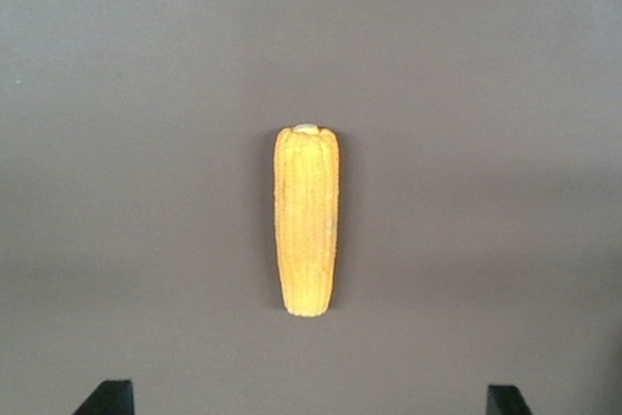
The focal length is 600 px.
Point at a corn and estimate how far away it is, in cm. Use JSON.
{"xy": [305, 147], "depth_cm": 45.6}
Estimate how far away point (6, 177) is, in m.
0.49
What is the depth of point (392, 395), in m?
0.54
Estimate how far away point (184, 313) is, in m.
0.52
